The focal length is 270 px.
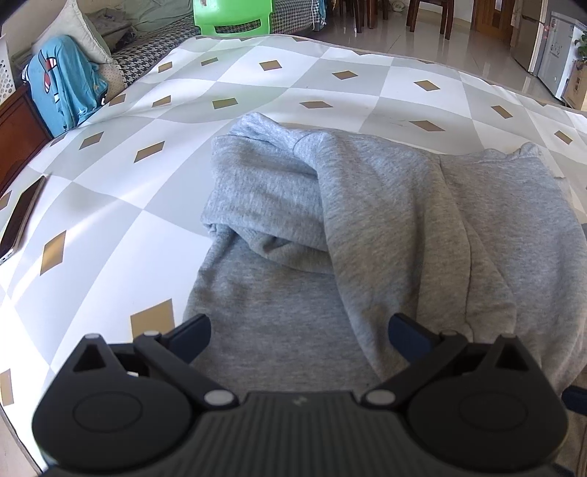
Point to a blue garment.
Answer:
(64,84)

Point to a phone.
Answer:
(22, 217)

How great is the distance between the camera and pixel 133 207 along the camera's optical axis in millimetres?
249

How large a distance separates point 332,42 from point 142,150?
5.631 ft

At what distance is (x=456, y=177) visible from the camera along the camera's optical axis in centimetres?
19.4

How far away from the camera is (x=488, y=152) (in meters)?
0.217

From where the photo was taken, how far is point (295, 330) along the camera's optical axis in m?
0.178

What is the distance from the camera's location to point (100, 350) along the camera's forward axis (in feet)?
0.240

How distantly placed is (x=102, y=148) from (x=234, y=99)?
0.835ft

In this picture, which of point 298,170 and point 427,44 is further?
point 427,44

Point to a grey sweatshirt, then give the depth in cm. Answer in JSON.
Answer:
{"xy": [367, 228], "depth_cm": 16.8}

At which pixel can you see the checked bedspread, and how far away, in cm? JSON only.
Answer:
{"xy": [154, 205], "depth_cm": 25.2}

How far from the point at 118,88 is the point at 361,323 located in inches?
31.56

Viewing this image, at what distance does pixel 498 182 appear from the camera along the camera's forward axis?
19.4 cm

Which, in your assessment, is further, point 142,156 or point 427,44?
point 427,44

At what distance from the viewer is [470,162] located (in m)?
0.211

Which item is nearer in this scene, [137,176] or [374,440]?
[374,440]

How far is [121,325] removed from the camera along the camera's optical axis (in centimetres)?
19.0

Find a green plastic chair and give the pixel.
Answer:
(232, 16)

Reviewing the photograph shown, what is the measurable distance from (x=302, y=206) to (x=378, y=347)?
11.4 cm

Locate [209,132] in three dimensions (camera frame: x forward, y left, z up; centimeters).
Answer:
(32.5, 12.0, 16.1)

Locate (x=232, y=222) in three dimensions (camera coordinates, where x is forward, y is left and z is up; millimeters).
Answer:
(186, 46, 21)
